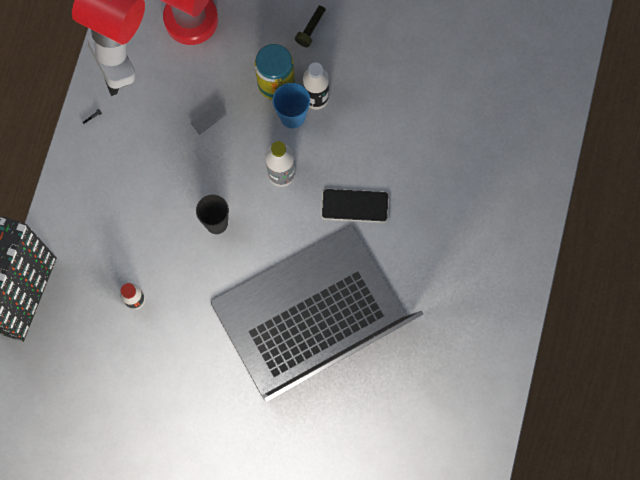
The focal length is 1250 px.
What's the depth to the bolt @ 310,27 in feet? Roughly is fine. 9 feet
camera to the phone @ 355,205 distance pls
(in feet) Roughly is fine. 9 feet
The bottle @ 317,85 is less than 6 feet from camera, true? no
